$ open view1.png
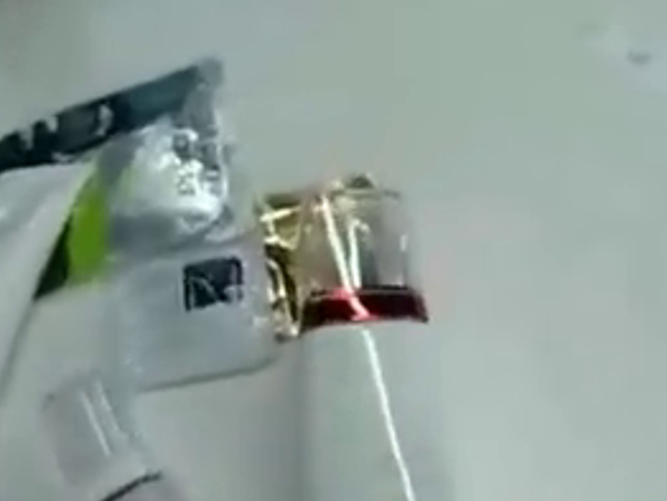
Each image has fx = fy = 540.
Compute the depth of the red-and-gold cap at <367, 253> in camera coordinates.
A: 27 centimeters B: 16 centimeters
B
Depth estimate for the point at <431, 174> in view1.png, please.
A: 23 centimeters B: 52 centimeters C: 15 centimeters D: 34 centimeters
A
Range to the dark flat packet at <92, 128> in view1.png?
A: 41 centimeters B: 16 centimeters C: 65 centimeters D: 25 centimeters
D
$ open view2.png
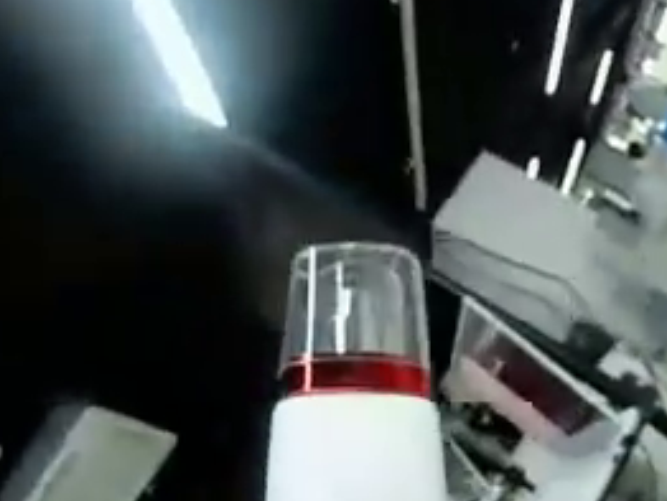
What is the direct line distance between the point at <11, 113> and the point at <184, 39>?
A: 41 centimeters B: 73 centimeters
B
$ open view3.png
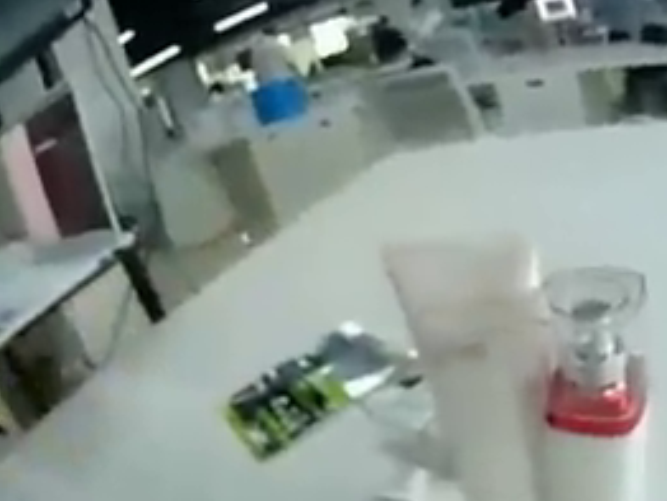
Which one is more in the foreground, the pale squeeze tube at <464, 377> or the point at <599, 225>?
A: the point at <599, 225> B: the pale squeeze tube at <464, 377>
B
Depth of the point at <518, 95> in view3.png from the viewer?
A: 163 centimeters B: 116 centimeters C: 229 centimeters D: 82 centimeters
C
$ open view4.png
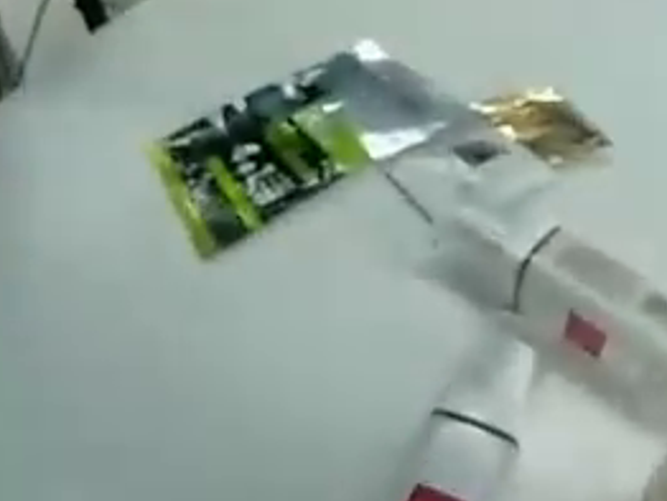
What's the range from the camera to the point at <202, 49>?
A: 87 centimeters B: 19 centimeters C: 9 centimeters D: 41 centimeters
D
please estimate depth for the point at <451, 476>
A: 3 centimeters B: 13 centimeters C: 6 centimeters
B
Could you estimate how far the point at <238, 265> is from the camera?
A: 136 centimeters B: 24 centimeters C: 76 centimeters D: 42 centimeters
B
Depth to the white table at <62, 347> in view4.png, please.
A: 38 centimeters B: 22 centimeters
B
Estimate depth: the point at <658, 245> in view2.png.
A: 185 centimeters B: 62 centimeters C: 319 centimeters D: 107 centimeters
C
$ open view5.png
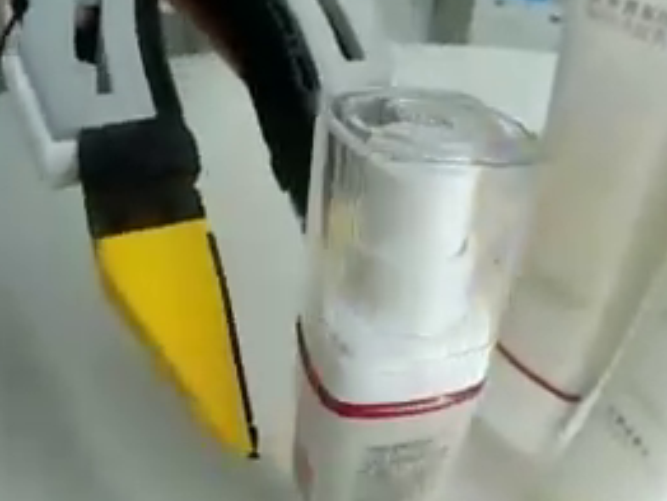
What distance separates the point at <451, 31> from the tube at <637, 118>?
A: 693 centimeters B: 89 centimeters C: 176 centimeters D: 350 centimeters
D
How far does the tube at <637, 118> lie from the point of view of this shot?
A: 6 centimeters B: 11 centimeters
B
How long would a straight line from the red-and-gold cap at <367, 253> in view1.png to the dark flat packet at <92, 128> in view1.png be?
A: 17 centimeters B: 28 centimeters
A
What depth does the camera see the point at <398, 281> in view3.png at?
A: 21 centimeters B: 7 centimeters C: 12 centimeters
A
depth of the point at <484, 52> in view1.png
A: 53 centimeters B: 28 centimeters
B
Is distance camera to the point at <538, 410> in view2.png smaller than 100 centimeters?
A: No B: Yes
B
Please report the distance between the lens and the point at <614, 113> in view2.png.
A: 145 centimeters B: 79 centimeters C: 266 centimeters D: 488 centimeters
D
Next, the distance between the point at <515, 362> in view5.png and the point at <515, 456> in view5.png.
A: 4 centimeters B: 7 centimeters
A
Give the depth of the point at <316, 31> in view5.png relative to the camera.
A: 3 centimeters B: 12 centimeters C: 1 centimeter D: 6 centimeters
B
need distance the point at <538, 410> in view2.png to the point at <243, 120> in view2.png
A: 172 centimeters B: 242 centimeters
B
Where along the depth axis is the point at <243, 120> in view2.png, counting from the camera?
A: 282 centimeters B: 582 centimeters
A
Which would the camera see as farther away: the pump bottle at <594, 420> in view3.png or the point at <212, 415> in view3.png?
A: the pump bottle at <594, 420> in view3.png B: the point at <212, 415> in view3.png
B
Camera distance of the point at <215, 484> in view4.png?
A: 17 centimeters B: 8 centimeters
A
